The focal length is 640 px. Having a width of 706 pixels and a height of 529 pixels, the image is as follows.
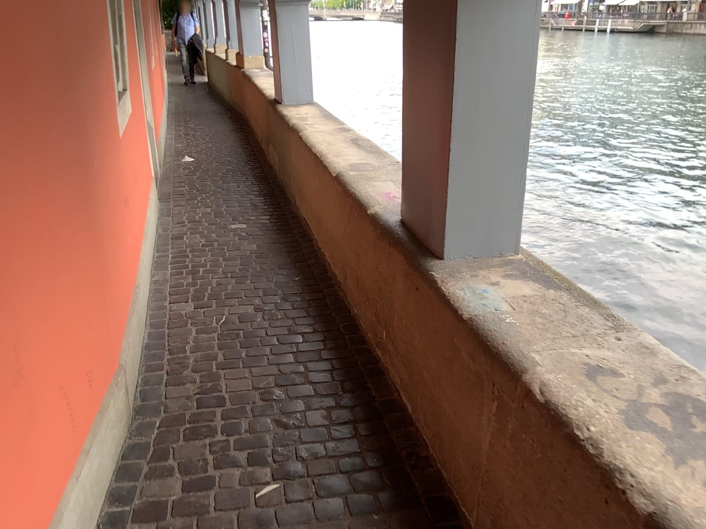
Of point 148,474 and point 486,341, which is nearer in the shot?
point 486,341

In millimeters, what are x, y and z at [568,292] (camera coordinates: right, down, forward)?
(644, 86, 1932)

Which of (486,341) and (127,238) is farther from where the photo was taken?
(127,238)

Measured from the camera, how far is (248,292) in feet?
11.1

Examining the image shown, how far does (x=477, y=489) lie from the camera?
1746mm

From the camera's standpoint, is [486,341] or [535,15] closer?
[486,341]

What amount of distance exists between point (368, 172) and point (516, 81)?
1.38 metres

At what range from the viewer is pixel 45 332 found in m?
1.52

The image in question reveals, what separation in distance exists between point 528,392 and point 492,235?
0.82 metres

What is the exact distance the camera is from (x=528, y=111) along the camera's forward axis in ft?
6.75

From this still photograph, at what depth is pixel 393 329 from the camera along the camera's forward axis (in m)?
2.48

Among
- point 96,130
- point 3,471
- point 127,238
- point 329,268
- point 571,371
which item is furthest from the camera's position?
point 329,268

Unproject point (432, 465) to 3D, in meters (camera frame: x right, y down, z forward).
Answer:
(0.26, 0.66, 2.10)

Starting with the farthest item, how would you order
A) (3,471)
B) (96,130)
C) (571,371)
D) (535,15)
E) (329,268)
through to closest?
(329,268), (96,130), (535,15), (571,371), (3,471)

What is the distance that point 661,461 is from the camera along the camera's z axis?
1181 millimetres

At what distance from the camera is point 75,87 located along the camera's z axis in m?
1.83

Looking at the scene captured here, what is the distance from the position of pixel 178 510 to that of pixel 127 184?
152 cm

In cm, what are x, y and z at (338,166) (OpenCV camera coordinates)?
(-8, -52, 344)

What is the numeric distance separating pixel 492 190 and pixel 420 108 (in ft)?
1.24

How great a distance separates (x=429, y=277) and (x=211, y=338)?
123cm

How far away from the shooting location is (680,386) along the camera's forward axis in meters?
1.44

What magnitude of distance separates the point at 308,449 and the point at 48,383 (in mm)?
904

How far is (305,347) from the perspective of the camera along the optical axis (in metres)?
2.82
